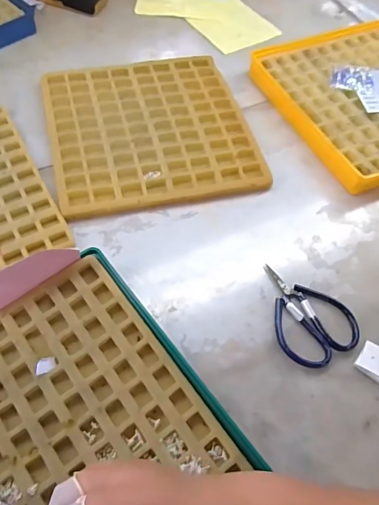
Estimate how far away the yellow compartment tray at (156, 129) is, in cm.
57.4
